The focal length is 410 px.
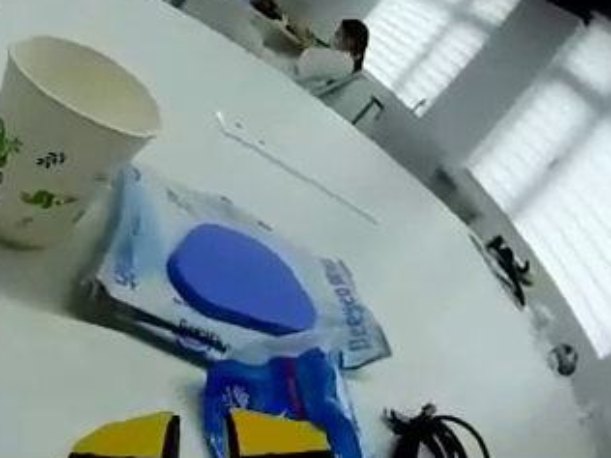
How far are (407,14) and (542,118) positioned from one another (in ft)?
7.120

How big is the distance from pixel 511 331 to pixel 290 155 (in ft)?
2.470

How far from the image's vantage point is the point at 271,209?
381mm

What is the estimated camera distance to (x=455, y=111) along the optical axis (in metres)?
3.241

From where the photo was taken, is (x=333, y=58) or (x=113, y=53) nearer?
(x=113, y=53)

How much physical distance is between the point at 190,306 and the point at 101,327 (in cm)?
5.5

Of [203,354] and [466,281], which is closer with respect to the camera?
[203,354]

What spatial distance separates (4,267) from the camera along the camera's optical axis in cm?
14.2

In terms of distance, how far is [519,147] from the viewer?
2.706 metres

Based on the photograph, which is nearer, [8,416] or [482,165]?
[8,416]

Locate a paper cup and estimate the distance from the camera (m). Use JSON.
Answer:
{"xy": [53, 140], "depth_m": 0.123}

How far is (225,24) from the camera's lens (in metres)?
2.822

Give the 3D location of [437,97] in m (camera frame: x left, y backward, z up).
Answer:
(-1.236, -3.418, 1.144)

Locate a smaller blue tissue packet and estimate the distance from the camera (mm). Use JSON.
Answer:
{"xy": [294, 404], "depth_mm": 187}

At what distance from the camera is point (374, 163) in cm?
96.9

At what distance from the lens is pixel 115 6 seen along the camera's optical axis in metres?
0.536

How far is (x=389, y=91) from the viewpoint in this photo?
387.2cm

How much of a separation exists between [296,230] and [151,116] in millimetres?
237

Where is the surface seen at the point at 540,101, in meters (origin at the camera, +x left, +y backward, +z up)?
(-1.858, -2.650, 0.932)
